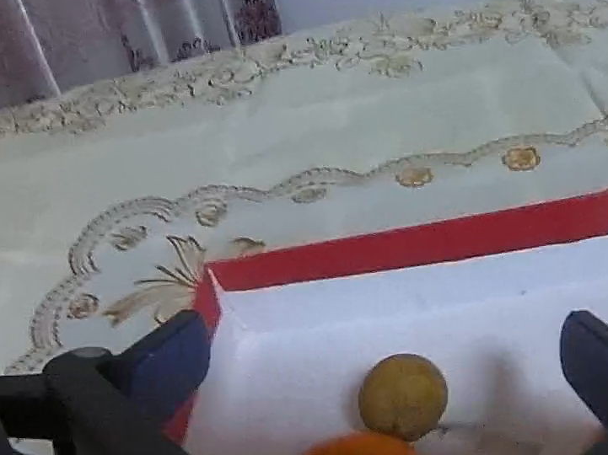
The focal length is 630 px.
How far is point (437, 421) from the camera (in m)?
0.183
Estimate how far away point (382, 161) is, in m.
0.331
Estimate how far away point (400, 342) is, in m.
0.215
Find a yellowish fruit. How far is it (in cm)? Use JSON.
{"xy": [401, 398], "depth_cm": 17.3}
